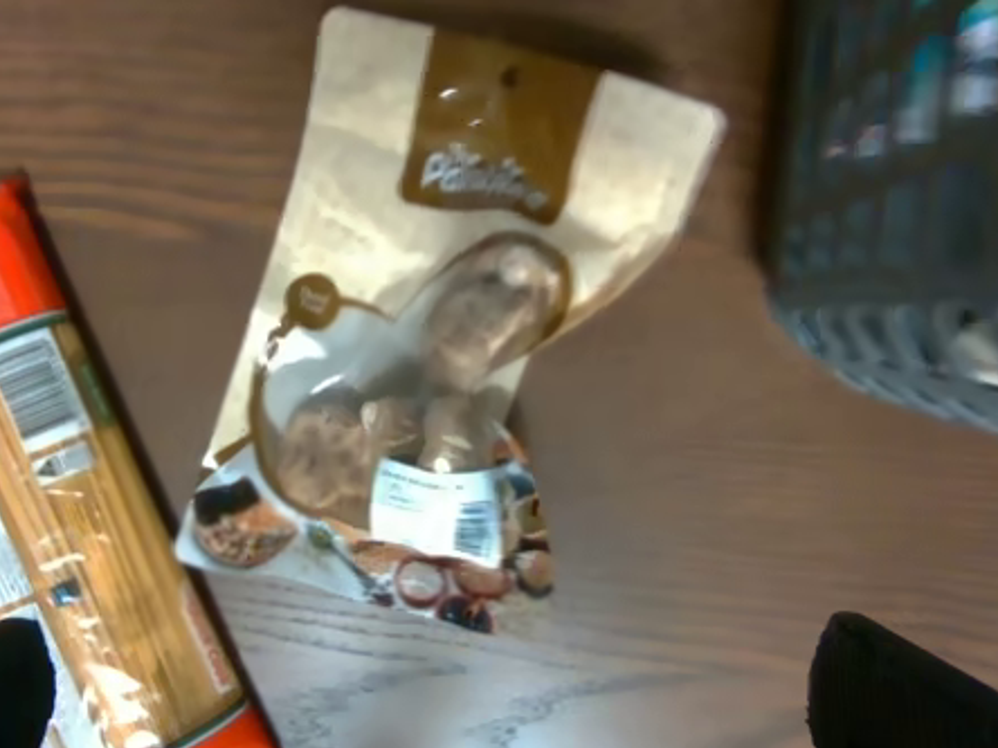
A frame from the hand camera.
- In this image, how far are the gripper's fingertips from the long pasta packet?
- 238mm
